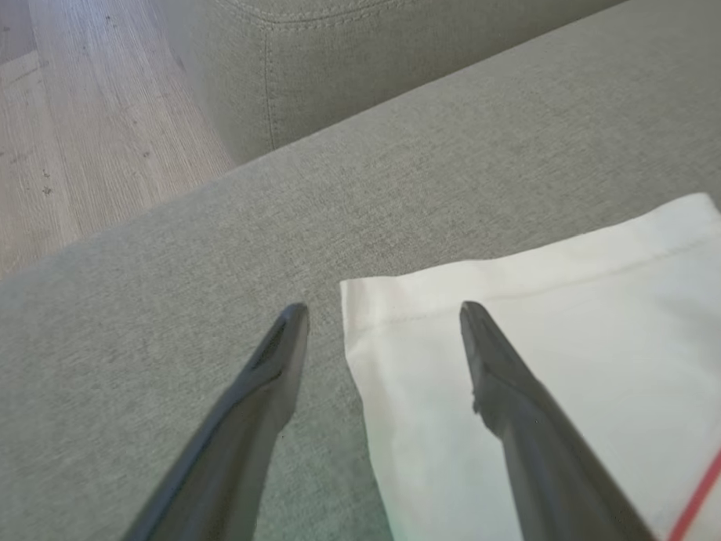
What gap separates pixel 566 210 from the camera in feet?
0.468

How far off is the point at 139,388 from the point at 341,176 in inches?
4.39

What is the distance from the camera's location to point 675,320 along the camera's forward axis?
11.9 cm

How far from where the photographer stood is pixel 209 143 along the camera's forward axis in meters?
0.617

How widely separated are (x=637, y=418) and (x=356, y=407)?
0.087 meters

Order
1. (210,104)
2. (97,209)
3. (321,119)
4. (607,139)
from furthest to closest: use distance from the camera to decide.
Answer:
1. (97,209)
2. (210,104)
3. (321,119)
4. (607,139)

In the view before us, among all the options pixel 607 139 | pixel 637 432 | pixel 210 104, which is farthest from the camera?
pixel 210 104

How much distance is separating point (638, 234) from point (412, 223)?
0.083 m

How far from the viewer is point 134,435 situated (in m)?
0.124

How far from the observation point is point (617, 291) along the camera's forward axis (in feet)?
0.411

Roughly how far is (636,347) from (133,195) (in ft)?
2.149

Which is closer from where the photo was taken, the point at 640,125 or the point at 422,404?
the point at 422,404

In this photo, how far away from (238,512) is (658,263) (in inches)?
5.83

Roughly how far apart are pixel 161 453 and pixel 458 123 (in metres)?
0.174

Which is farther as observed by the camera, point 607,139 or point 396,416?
point 607,139

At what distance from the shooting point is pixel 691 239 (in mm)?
129

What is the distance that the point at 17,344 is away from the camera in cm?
14.9

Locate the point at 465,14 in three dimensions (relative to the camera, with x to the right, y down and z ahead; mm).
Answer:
(76, -186, 274)

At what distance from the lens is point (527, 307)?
4.99 inches

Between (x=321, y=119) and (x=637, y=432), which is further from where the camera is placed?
(x=321, y=119)

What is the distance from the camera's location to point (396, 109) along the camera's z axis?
0.192 metres

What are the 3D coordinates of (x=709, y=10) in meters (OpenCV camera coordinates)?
(0.193, -0.145, 0.194)

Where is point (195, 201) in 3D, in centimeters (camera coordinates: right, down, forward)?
(-7.4, -3.1, 17.8)
